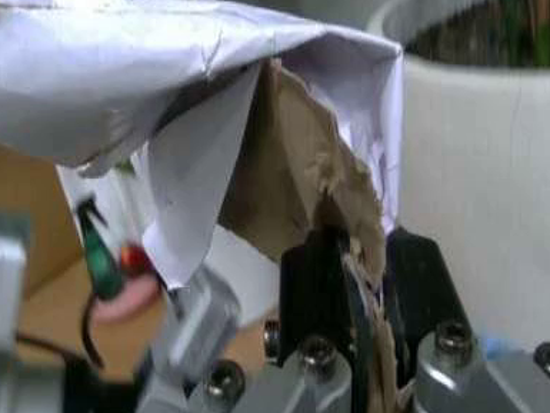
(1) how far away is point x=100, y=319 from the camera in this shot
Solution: 46.5 in
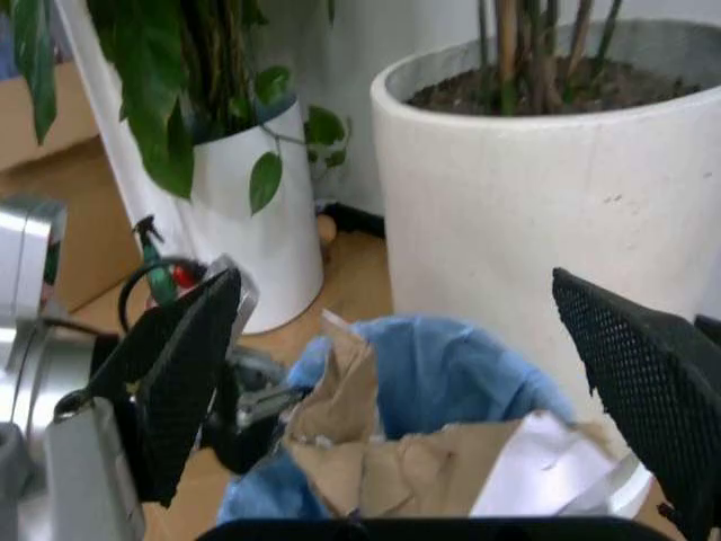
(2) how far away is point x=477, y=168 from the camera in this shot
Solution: 12.6 in
